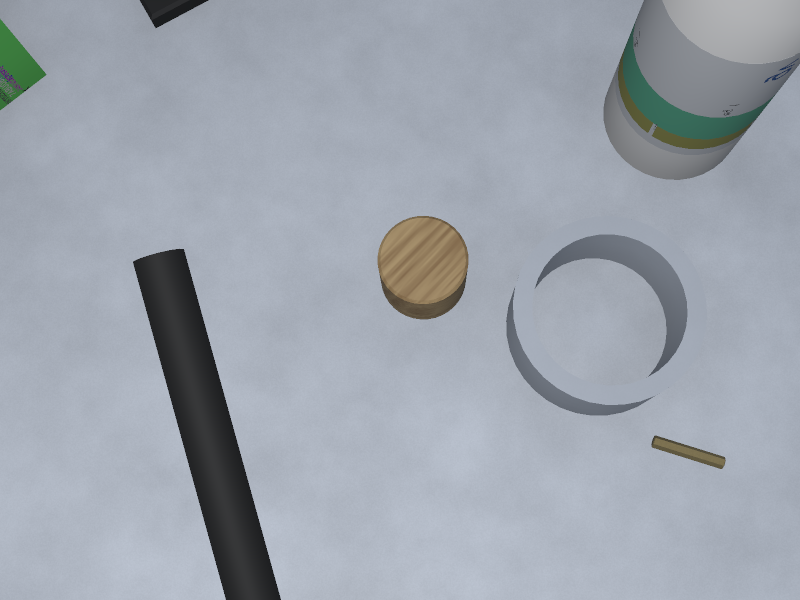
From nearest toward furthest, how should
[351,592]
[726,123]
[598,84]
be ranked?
[726,123] → [351,592] → [598,84]

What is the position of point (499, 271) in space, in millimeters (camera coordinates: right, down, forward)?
(54, -15, 585)

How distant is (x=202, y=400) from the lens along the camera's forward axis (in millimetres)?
440

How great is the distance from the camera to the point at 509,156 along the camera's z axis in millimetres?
599

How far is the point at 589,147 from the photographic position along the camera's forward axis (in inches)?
23.59

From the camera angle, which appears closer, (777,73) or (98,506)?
(777,73)

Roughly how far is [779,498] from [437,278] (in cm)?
21.0

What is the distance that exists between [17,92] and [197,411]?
0.27 meters

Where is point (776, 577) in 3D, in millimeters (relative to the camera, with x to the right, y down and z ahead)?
(191, 141, 548)

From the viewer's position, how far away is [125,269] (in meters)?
0.59

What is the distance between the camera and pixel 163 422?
573 millimetres

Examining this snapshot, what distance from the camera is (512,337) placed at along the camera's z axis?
55.1 cm

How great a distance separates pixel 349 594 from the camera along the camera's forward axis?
1.810ft

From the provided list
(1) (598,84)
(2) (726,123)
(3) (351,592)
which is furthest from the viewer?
(1) (598,84)

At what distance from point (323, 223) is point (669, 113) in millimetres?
194

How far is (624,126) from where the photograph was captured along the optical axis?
56.7 centimetres

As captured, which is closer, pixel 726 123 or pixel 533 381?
pixel 726 123

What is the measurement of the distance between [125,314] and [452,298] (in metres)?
0.18

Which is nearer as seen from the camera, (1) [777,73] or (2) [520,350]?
(1) [777,73]

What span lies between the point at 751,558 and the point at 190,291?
316 millimetres

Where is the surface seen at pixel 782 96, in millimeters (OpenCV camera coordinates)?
(213, -114, 602)

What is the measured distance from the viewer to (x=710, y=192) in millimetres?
592

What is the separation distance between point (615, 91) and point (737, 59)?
0.12m
